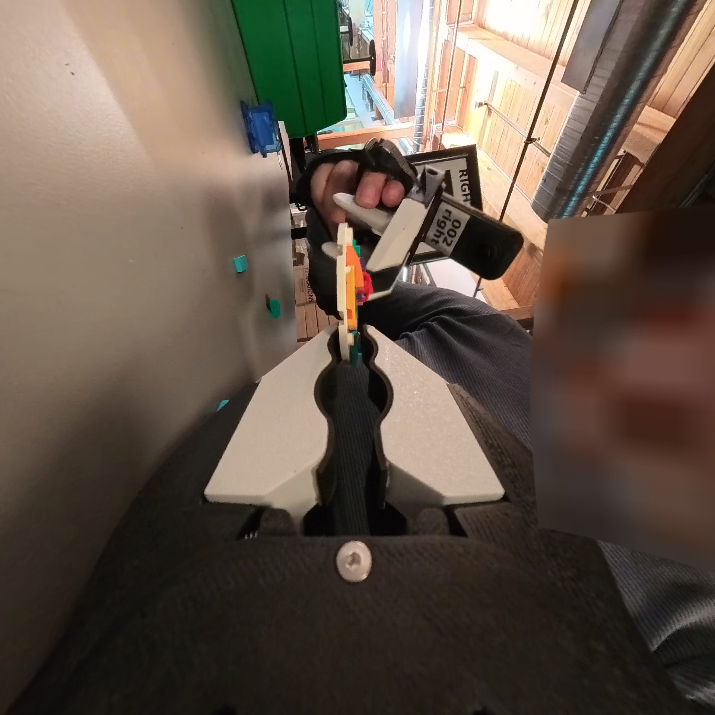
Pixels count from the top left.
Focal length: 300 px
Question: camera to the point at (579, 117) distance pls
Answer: 2.07 metres

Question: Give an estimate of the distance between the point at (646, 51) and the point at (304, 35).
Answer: 2.53 metres

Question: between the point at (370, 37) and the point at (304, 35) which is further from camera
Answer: The point at (370, 37)

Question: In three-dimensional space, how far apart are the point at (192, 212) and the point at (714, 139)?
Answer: 2.87 metres

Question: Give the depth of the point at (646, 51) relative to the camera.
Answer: 1.66 metres

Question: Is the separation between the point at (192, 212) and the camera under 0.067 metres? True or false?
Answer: False

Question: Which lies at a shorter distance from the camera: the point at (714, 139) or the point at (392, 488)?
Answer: The point at (392, 488)

